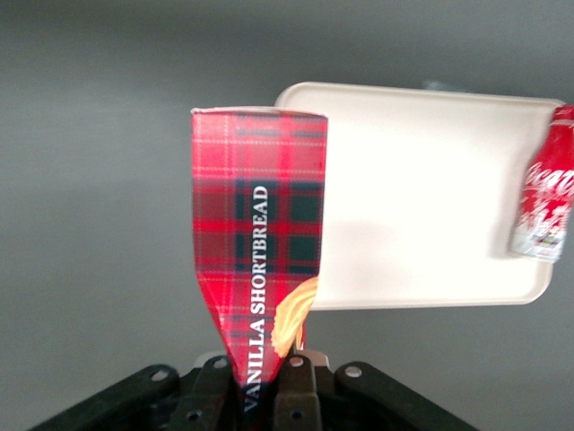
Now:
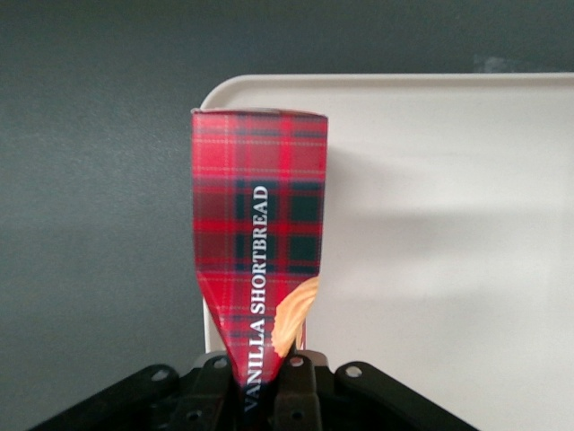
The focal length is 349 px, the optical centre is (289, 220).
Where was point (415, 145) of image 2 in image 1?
[392, 126]
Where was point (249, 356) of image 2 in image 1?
moved
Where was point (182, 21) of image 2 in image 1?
[273, 48]
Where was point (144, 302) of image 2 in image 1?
hidden
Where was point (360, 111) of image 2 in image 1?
[364, 105]
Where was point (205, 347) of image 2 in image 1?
hidden
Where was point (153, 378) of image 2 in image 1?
on the gripper
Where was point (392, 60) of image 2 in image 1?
[383, 78]
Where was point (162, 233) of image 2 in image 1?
hidden
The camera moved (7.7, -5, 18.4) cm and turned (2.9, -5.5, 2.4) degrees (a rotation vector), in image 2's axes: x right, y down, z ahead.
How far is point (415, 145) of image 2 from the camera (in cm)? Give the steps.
In image 1: (392, 126)
Lens distortion: small
With the camera's turn undone = (392, 126) rotated by (-2.9, 5.5, -2.4) degrees = (424, 137)
Disparity in x = 424 − 415 = 9 px, too small to triangulate
Estimated depth ≈ 22.6 cm
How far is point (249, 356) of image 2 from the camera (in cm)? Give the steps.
In image 1: it moved, so can't triangulate
Estimated depth ≈ 10.1 cm
